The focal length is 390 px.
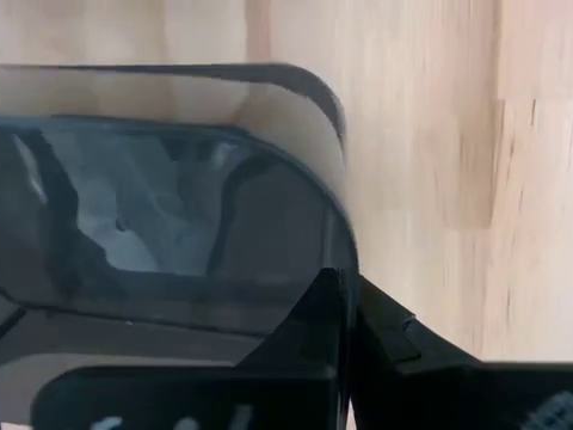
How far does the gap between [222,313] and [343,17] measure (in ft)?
0.577

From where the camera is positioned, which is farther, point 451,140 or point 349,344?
point 451,140

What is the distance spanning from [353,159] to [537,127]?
0.106 meters

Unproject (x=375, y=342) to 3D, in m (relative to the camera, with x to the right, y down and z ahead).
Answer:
(0.016, 0.023, 0.070)

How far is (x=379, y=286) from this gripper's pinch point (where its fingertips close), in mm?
138

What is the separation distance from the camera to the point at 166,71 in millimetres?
228

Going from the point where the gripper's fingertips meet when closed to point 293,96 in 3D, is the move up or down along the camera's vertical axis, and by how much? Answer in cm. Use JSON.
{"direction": "up", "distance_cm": 8.8}

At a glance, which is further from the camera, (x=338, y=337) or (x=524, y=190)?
(x=524, y=190)

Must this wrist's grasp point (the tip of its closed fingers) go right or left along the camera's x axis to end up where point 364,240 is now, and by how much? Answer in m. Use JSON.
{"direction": "right", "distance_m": 0.033}

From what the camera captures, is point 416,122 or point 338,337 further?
point 416,122

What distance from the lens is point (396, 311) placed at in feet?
0.255

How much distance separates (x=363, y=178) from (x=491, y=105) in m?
0.082

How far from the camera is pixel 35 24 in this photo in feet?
0.756

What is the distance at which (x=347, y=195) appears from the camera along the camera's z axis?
0.230 meters

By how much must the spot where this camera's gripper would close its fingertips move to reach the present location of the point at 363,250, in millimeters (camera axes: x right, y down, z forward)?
(32, 2, 127)

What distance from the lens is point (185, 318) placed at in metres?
0.214

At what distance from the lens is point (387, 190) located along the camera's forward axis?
227 millimetres

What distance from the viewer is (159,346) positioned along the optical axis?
20.7 cm

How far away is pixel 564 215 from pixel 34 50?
0.328m

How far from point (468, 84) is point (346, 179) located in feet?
0.284

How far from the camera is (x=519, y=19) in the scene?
0.204 m

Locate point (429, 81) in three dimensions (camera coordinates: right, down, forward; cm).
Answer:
(8.1, -7.5, 21.4)

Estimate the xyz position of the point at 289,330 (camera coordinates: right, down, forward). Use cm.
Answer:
(0.1, 2.1, 6.9)

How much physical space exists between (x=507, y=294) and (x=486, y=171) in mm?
78

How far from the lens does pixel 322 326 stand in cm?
7.0
